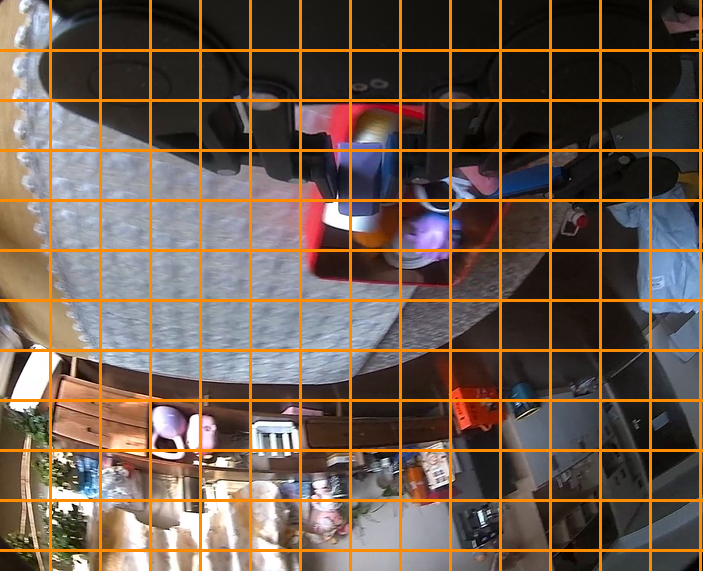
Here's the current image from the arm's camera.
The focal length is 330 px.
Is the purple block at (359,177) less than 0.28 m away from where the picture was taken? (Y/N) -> Y
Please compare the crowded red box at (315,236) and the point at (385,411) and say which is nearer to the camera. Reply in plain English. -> The crowded red box at (315,236) is nearer.
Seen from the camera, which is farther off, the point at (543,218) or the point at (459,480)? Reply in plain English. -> The farther one is the point at (459,480).
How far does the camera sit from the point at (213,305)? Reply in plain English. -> That's 0.42 m.
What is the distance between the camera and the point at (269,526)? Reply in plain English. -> Its depth is about 1.26 m.
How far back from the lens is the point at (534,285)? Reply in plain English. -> Roughly 1.49 m from the viewpoint.
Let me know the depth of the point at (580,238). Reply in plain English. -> Its depth is about 1.32 m.
